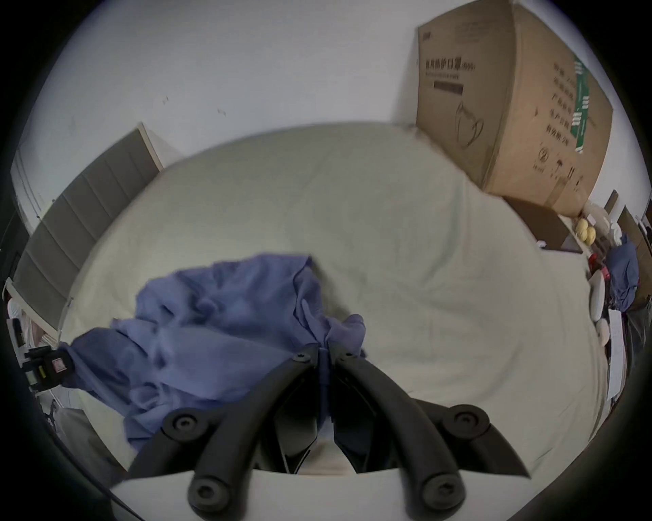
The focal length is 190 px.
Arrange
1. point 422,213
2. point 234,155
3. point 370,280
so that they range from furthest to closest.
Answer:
1. point 234,155
2. point 422,213
3. point 370,280

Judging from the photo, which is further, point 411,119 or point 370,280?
point 411,119

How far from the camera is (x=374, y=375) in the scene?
0.226 feet

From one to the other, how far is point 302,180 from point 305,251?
19.4cm

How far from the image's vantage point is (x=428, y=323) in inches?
7.08

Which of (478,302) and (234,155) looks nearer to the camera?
(478,302)

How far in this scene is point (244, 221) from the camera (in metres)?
0.309

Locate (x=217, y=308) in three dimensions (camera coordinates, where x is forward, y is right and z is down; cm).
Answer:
(19.8, -12.6, 5.6)

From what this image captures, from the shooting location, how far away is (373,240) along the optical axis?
0.254 m

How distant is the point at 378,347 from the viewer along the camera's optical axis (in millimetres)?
173

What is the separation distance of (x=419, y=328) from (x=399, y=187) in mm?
264

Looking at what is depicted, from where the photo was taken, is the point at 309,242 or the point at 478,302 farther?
the point at 309,242

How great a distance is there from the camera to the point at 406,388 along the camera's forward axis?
0.474 ft

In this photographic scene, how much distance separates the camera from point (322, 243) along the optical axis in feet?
0.851

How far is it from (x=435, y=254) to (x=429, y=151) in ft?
1.351

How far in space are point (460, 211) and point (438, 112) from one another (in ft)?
1.547

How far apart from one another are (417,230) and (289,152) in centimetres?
43.1

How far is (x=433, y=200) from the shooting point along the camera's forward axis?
0.987 feet

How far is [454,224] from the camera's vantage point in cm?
26.1

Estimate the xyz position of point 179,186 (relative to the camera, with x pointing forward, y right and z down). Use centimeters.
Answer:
(50.1, -50.1, -25.5)

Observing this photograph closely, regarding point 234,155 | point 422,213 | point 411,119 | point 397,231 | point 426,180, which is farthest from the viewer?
point 411,119

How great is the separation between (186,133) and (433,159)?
47.38 inches

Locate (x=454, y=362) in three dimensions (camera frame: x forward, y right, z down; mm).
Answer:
(150, 130, 102)
